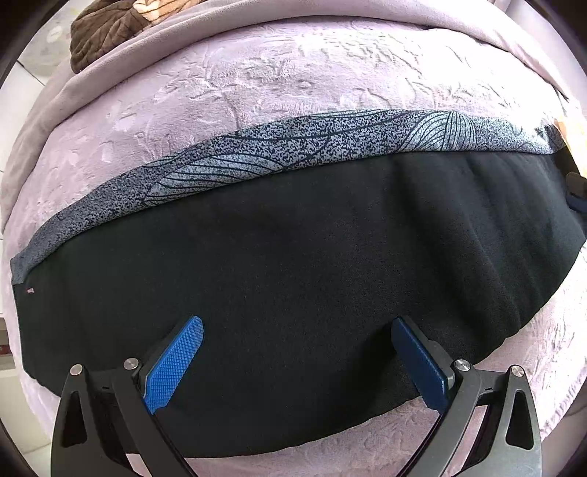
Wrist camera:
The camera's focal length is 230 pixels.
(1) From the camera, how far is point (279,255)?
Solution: About 5.2 inches.
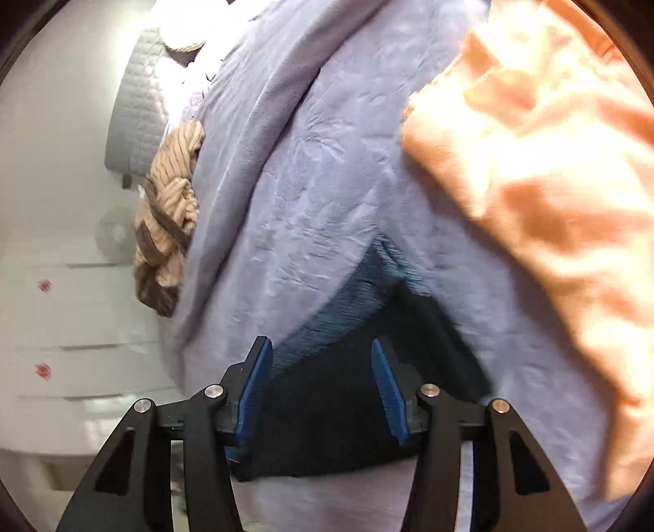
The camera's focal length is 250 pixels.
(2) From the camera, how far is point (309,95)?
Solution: About 9.7 inches.
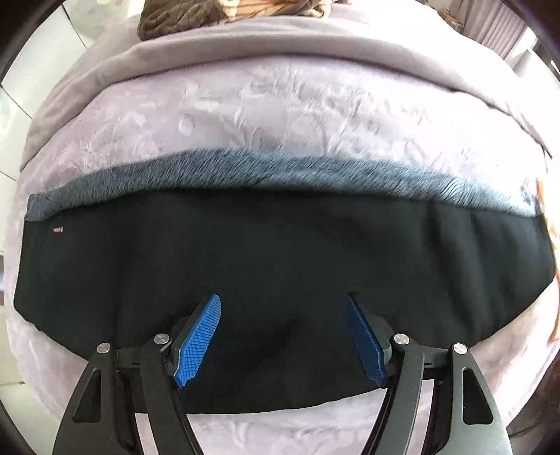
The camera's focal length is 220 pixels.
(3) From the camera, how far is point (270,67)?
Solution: About 8.4 inches.
